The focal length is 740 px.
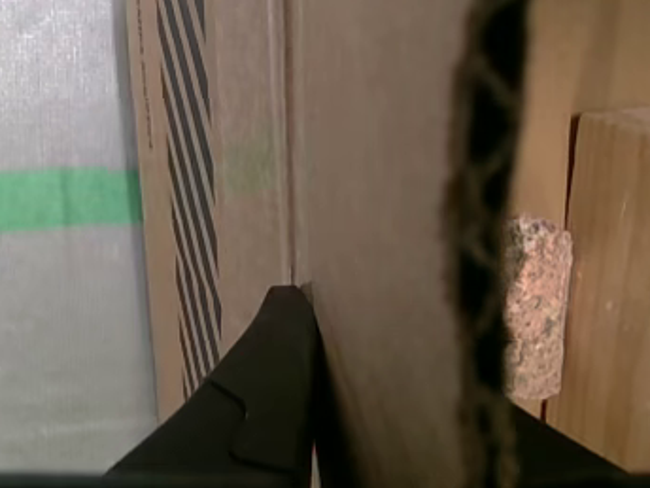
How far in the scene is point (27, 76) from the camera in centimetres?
21.5

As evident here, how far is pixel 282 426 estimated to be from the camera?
0.216 ft

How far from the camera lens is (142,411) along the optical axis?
0.788ft

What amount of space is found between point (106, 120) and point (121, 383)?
3.31 inches

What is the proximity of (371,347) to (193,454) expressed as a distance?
2.8 cm

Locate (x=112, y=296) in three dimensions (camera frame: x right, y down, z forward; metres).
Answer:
(-0.068, 0.017, 0.233)

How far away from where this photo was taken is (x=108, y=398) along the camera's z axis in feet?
0.773

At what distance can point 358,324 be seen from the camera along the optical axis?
82mm

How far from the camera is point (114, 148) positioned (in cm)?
22.9

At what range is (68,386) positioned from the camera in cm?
23.0

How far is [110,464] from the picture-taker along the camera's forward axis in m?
0.239

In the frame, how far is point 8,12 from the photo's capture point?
211mm

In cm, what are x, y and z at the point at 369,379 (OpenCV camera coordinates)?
(0.4, 1.4, 7.9)

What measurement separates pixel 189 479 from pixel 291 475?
2.4cm

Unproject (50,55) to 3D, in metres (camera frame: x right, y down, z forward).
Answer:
(-0.084, -0.057, 0.217)
